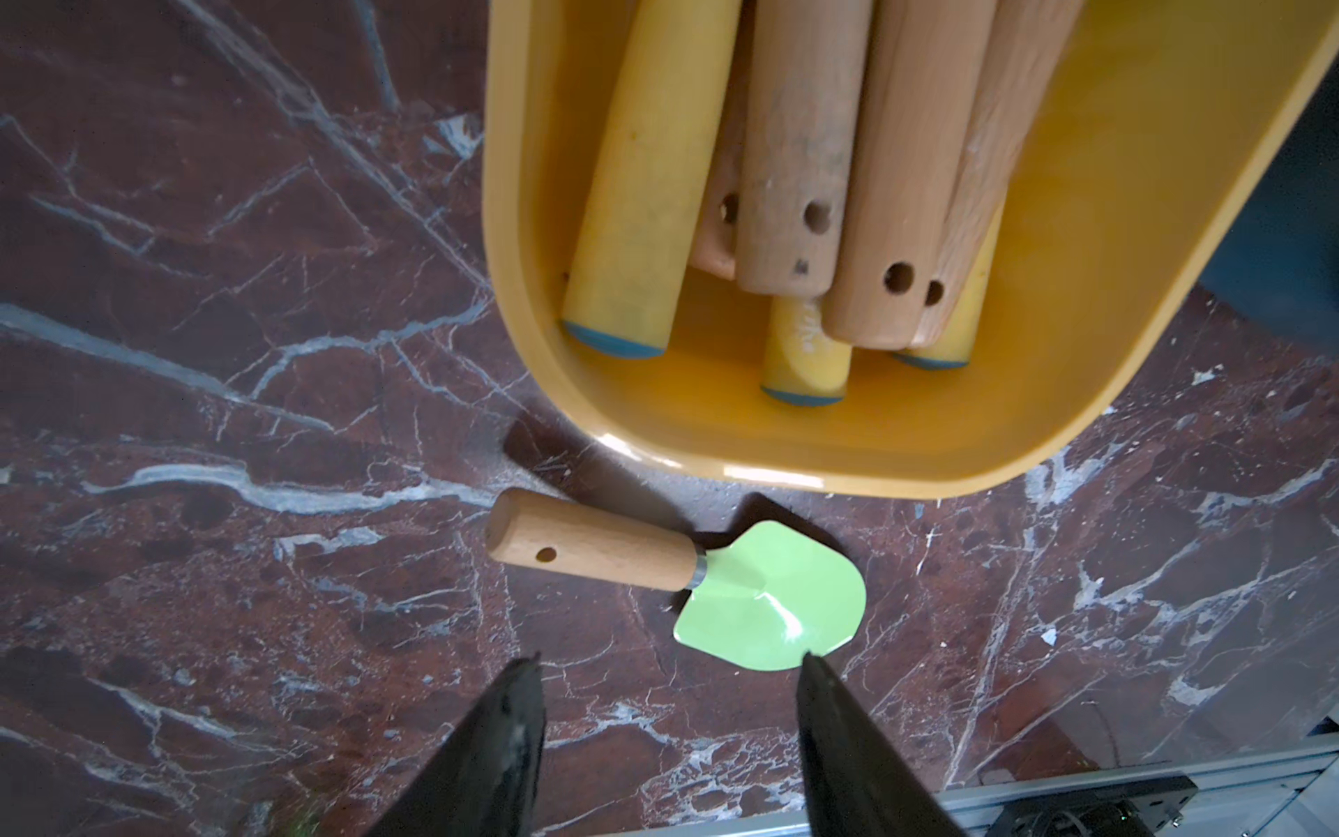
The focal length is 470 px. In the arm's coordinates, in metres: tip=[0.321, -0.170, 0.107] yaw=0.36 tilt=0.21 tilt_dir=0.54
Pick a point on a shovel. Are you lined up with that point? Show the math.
Shovel: pixel (774, 605)
Where the gripper would land: (615, 447)
Error right in the picture ~ 0.069 m
Error up in the picture ~ -0.083 m
Picture right, in the arm's axes = (cos(yaw), sin(yaw)) = (cos(0.36), sin(0.36)) = (0.936, 0.352)
Picture up, in the arm's axes = (-sin(yaw), cos(yaw)) = (-0.352, 0.936)
Move = error right * picture right + error up * picture up = 0.069 * (0.936, 0.352) + (-0.083) * (-0.352, 0.936) = (0.094, -0.053) m
Goal = tip + move = (0.321, -0.170) + (0.094, -0.053) = (0.415, -0.223) m
Length of the move = sqrt(0.094**2 + (-0.053)**2) = 0.108 m
Lined up (within 0.02 m)? 0.108 >= 0.02, so no
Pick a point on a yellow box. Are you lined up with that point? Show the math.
Yellow box: pixel (1183, 85)
Where the gripper would land: (615, 447)
Error right in the picture ~ 0.144 m
Error up in the picture ~ 0.106 m
Picture right, in the arm's axes = (cos(yaw), sin(yaw)) = (cos(0.36), sin(0.36)) = (0.936, 0.352)
Picture up, in the arm's axes = (-sin(yaw), cos(yaw)) = (-0.352, 0.936)
Move = error right * picture right + error up * picture up = 0.144 * (0.936, 0.352) + 0.106 * (-0.352, 0.936) = (0.097, 0.150) m
Goal = tip + move = (0.321, -0.170) + (0.097, 0.150) = (0.418, -0.020) m
Length of the move = sqrt(0.097**2 + 0.150**2) = 0.179 m
Lined up (within 0.02 m)? 0.179 >= 0.02, so no
